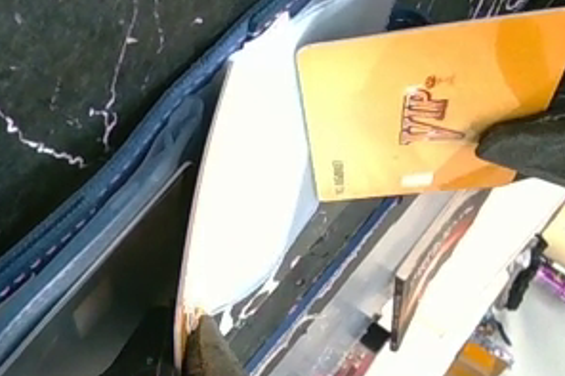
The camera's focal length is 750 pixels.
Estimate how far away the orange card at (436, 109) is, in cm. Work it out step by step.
True span ~ 5.3 cm
Edge pixels: (308, 127), (552, 93)
Span in the image = sqrt((552 - 308)**2 + (127 - 93)**2) = 246 px
Distance = focal length * true span / span in the image = 750 * 5.3 / 246 = 16.2 cm
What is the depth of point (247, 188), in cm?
17.0
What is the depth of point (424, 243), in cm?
69.3
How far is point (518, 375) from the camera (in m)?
2.59
